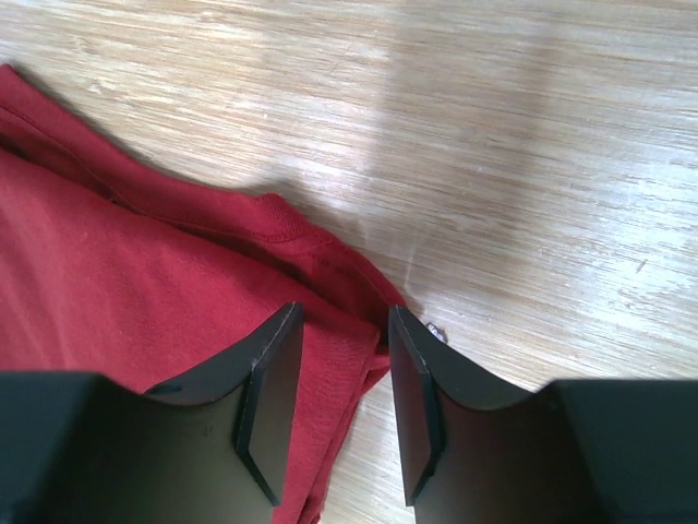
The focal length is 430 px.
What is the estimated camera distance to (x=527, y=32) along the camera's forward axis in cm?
11.0

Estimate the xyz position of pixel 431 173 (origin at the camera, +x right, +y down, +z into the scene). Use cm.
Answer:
(2.6, -2.9, 13.8)

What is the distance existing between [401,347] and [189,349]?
118 mm

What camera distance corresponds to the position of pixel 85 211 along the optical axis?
0.18 meters

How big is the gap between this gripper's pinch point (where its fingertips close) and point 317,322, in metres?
0.01

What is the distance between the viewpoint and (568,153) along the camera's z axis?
11.9cm

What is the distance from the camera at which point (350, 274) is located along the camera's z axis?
0.16m

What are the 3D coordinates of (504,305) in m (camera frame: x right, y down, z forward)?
(0.054, 0.015, 0.148)

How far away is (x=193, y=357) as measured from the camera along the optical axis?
0.19 metres

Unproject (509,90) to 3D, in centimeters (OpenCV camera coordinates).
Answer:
(4.4, -4.8, 11.8)

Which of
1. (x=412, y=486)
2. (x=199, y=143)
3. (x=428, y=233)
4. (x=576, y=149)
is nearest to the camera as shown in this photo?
(x=412, y=486)

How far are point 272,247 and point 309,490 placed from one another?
0.11 metres

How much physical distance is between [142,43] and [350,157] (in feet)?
0.30

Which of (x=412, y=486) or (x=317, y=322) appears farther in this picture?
(x=317, y=322)

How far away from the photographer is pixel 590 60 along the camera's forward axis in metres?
0.11

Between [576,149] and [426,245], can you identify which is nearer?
[576,149]

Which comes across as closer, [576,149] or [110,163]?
[576,149]

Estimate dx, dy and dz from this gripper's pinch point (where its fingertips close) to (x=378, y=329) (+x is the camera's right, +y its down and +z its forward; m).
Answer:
(0.013, 0.007, 0.010)

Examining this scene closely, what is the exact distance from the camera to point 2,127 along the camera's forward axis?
0.20 metres

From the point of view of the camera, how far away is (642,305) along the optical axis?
13.0 centimetres

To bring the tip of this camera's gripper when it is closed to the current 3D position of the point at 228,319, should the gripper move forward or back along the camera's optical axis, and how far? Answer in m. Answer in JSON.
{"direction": "forward", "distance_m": 0.021}

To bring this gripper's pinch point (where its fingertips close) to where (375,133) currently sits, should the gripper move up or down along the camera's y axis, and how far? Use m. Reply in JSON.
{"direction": "up", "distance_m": 0.060}

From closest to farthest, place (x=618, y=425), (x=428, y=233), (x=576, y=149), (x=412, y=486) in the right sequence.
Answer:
(x=618, y=425)
(x=412, y=486)
(x=576, y=149)
(x=428, y=233)

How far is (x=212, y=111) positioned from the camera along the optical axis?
0.529 feet

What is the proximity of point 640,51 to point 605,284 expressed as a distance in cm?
6.5

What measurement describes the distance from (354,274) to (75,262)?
125 millimetres

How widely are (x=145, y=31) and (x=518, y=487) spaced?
182mm
